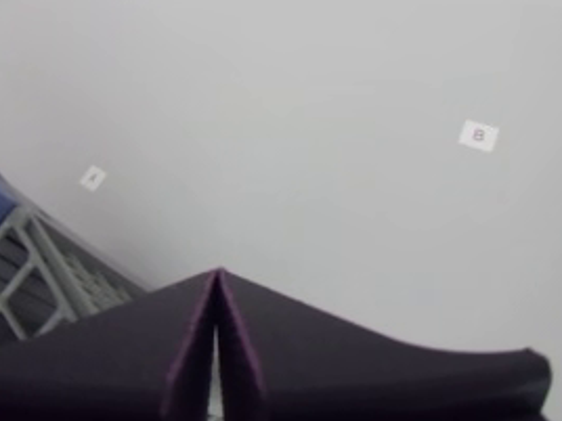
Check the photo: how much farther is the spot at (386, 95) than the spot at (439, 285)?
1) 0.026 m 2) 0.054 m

2)

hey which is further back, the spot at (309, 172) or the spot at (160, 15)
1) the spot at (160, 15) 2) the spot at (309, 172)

1)

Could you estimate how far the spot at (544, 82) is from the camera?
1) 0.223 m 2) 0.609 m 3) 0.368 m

1)

